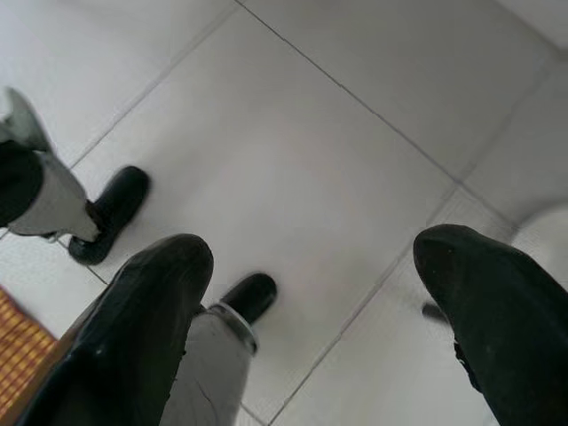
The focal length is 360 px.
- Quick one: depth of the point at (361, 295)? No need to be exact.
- 25 inches
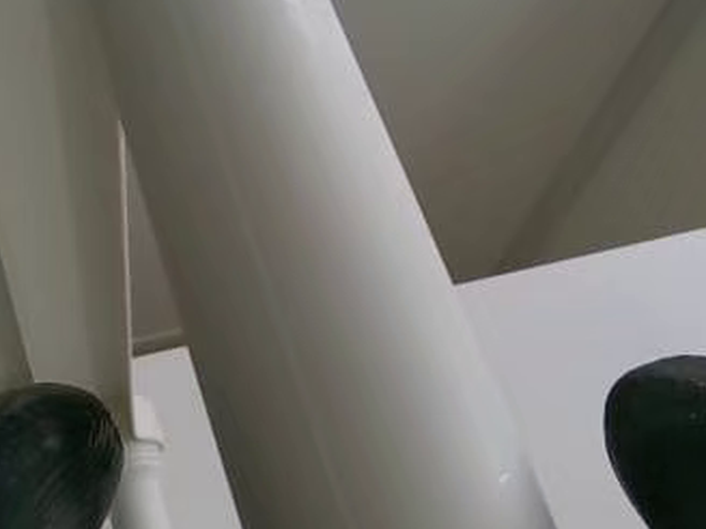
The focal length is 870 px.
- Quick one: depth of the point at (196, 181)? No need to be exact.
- 4 inches
